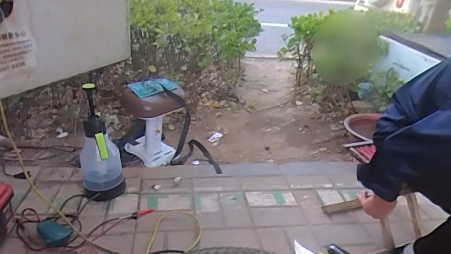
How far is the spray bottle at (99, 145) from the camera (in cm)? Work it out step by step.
Opposite edges: (85, 83), (108, 200)
True size ≈ 40.9 cm
Apparent size = √((108 − 85)² + (200 − 83)²) = 119 px
Focal length ≈ 330 px
Depth = focal length × true size ÷ apparent size = 330 × 40.9 ÷ 119 = 113.4 cm
